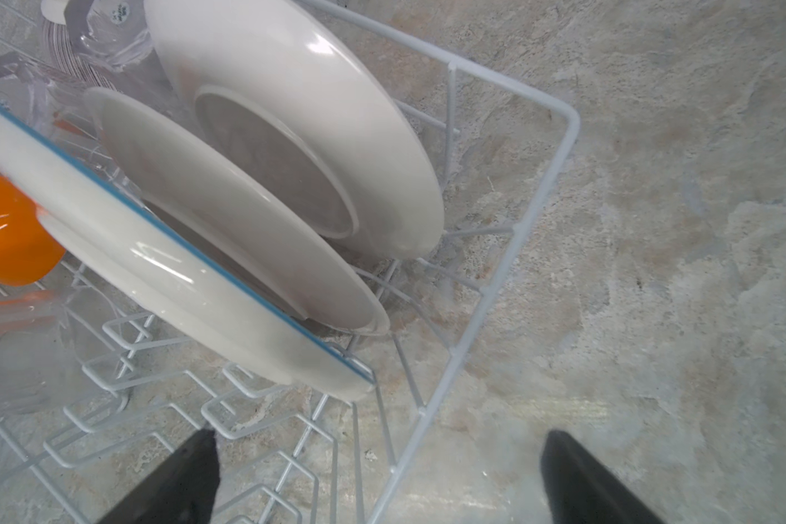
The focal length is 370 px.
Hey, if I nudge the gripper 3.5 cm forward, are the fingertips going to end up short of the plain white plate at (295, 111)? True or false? True
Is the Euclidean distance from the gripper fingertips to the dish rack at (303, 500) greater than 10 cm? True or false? True
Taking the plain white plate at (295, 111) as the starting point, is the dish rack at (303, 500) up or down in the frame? Down
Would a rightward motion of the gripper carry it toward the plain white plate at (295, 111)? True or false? False
